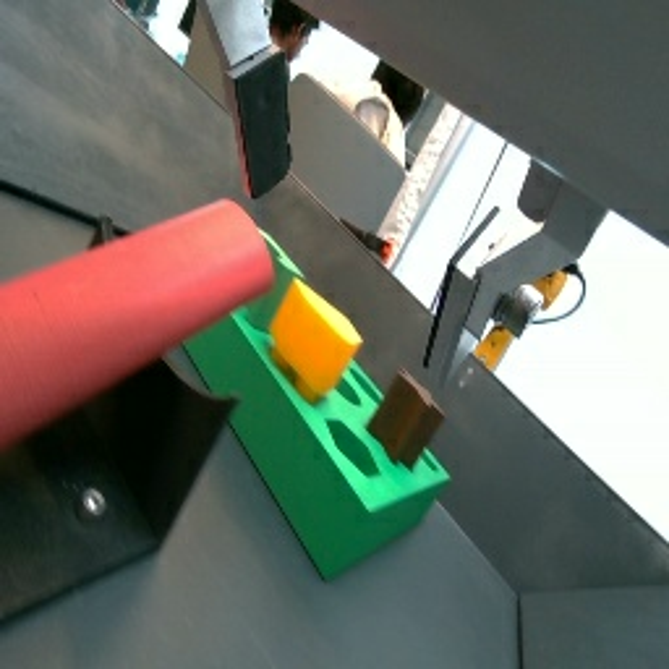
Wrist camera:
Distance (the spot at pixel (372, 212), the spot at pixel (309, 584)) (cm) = 100.3
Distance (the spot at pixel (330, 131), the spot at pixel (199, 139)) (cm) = 66.9
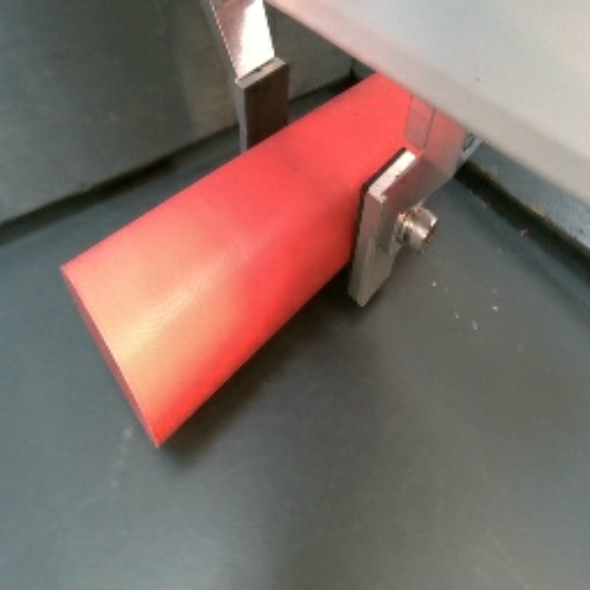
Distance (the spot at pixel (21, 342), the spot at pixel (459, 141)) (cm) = 15.3
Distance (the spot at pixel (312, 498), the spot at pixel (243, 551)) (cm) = 2.2
